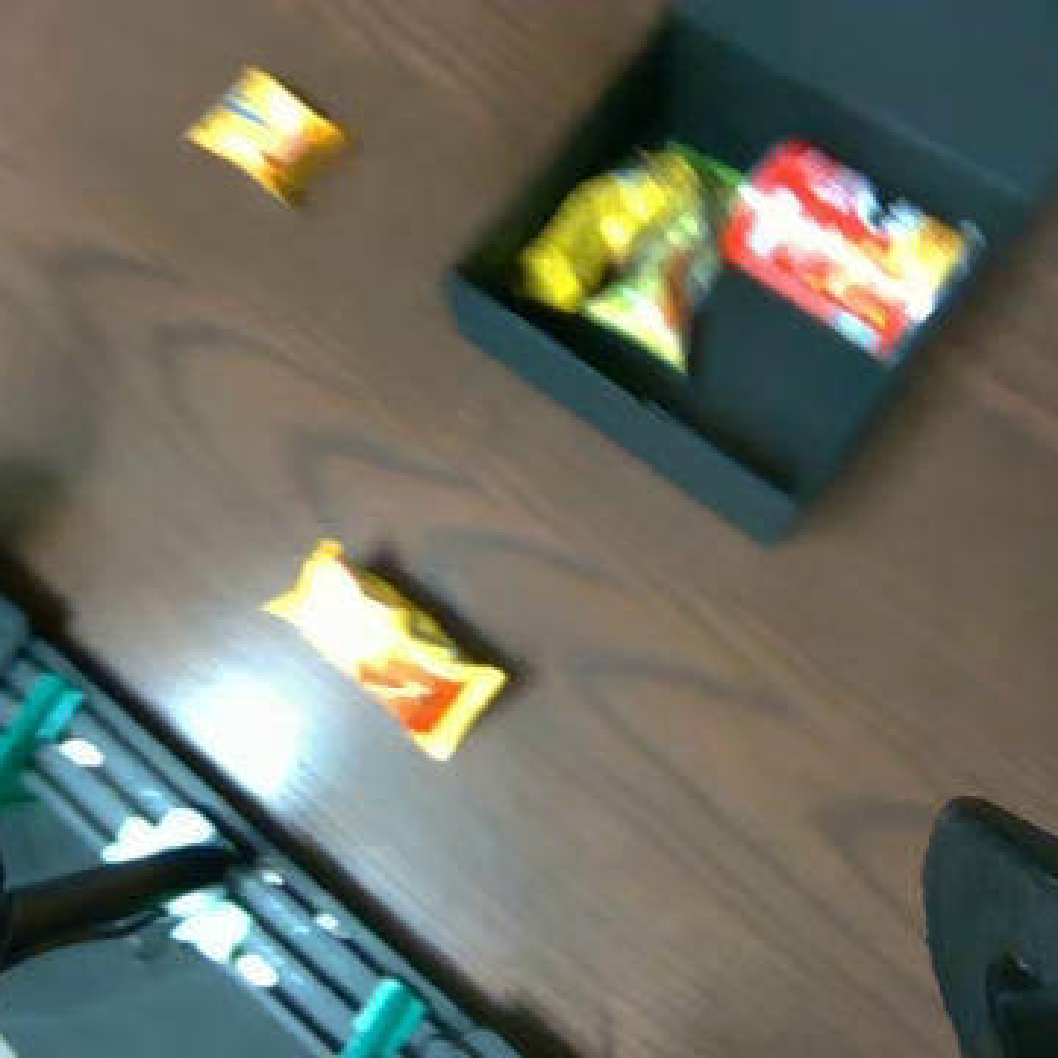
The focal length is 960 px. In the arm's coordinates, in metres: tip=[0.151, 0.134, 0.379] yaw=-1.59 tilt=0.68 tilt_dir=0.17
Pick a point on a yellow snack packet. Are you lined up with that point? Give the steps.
Yellow snack packet: at (377, 636)
Spot straight below the gripper: (571, 785)
Error right in the image ≈ -0.091 m
Error up in the image ≈ 0.069 m
Image right, in the arm's axes = (cos(yaw), sin(yaw)) = (cos(-1.59), sin(-1.59)) = (-0.019, -1.000)
Image up, in the arm's axes = (-sin(yaw), cos(yaw)) = (1.000, -0.019)
Move = error right * image right + error up * image up = -0.091 * (-0.019, -1.000) + 0.069 * (1.000, -0.019) = (0.071, 0.090) m
Goal = tip + move = (0.151, 0.134) + (0.071, 0.090) = (0.222, 0.224) m
Length of the move = sqrt(0.071^2 + 0.090^2) = 0.115 m
Lined up (within 0.02 m)? 0.115 >= 0.02, so no
